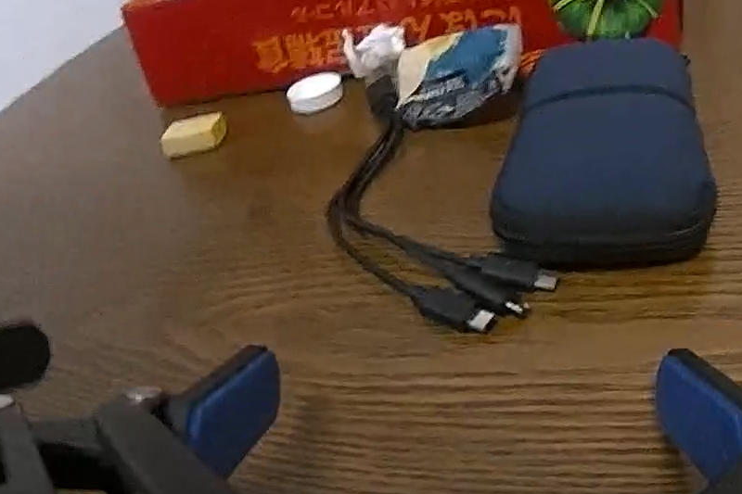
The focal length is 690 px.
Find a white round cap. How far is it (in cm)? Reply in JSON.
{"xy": [314, 92], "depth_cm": 35.4}
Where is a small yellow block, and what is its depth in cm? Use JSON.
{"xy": [194, 133], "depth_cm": 33.4}
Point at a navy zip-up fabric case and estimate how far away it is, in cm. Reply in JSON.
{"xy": [605, 157], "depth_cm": 22.0}
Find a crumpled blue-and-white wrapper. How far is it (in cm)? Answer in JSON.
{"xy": [461, 73], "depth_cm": 30.3}
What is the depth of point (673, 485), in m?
0.144
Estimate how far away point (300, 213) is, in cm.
27.0
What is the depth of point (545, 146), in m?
0.231
